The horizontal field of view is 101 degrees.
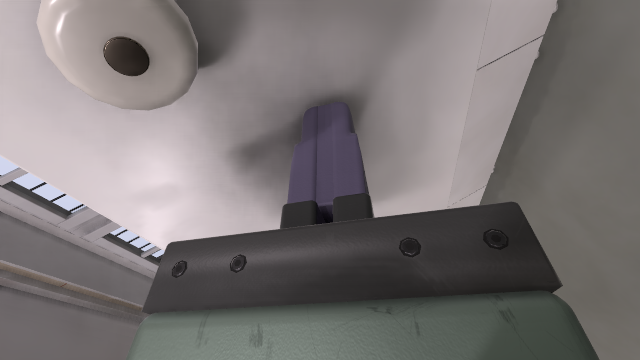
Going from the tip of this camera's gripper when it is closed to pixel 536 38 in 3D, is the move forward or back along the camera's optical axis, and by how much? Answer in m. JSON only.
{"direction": "forward", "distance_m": 0.554}

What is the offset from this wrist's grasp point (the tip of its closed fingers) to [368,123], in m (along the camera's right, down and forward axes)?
(0.019, -0.008, 0.010)

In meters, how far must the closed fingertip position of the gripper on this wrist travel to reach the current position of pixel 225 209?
0.067

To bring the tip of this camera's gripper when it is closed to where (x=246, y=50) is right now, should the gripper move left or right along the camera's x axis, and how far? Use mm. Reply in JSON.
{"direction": "left", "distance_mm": 32}

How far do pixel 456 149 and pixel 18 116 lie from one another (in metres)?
0.220

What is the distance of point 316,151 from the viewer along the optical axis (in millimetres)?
97

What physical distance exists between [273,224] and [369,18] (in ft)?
0.385

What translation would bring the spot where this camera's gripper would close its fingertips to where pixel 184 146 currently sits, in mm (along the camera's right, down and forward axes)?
(-61, 8, -24)

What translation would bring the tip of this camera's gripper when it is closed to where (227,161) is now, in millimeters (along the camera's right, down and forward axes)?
(-48, 13, -11)

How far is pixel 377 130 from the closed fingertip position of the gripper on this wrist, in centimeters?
3.0

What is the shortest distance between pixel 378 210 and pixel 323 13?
14.4cm

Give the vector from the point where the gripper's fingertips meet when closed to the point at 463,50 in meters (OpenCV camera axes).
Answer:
(0.065, -0.043, 0.004)

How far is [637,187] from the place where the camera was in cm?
73.4

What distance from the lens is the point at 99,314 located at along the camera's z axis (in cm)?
153.8

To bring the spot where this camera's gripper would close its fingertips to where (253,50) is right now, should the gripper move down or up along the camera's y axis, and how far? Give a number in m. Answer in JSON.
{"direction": "up", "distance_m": 0.024}

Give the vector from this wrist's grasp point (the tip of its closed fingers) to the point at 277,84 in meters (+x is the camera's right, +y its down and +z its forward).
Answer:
(-0.024, -0.016, -0.025)

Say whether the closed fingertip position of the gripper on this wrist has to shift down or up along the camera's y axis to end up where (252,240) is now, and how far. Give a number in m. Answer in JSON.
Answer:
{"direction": "down", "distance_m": 0.038}

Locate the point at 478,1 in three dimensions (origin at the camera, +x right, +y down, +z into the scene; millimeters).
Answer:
(70, -79, 118)

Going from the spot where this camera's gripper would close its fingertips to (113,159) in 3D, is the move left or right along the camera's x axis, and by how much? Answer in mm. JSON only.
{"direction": "left", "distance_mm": 83}

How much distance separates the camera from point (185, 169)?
0.370 feet
